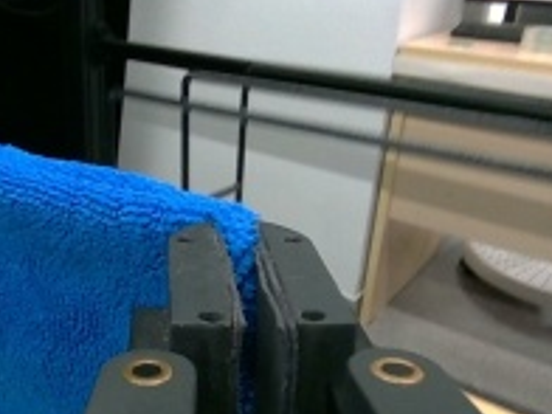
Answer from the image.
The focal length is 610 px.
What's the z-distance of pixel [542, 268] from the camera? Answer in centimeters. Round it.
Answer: Its depth is about 187 cm.
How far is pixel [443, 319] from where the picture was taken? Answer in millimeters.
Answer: Estimated at 1776 mm.
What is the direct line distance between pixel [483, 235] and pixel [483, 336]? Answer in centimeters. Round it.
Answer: Roughly 36 cm in a straight line.
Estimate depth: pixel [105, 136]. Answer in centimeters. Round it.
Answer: Maybe 163 cm.
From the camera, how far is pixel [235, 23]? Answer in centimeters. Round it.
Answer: Around 161 cm.
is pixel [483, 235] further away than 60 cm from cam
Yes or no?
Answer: Yes
